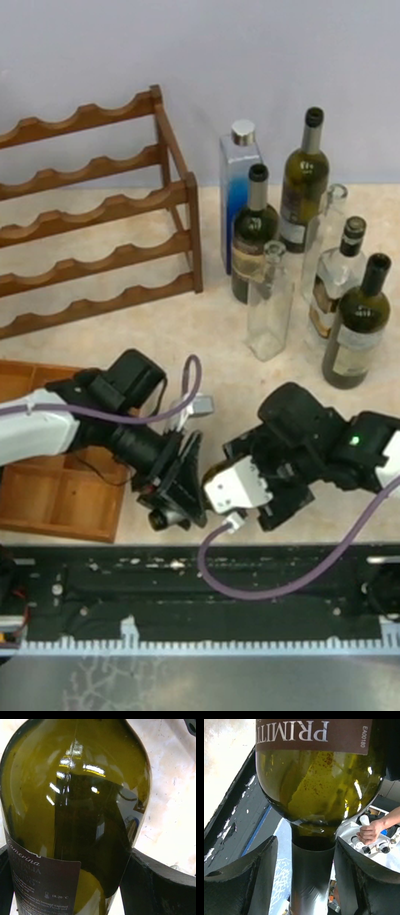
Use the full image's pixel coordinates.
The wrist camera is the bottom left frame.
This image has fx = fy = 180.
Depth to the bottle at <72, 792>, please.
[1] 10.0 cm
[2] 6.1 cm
2
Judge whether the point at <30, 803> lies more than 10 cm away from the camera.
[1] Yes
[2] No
2
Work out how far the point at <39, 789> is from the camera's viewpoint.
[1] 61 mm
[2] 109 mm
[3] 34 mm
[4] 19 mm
1
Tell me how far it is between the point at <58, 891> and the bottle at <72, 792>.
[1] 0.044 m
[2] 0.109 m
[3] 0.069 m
1
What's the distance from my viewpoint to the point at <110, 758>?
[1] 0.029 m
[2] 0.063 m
2
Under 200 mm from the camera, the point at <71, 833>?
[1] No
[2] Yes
2
